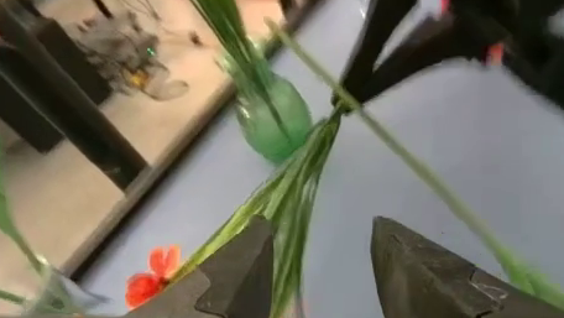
Quick one: depth of pixel (546, 47)? Give it in millimeters. 184 mm
Estimate the distance from the camera to pixel (29, 157). Give it in millimeters. 2489 mm
Camera-to-pixel (35, 98) range? Give it in millimeters. 1172 mm
Give me the range from the camera to pixel (529, 259). Give it in millimeters. 283 mm
How far are pixel (29, 157) and pixel (146, 71) from each other? Give it in millimeters. 909 mm
